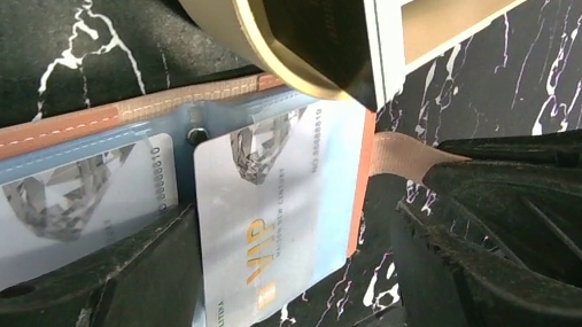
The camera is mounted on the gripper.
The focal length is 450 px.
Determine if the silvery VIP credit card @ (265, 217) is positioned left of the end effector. Yes
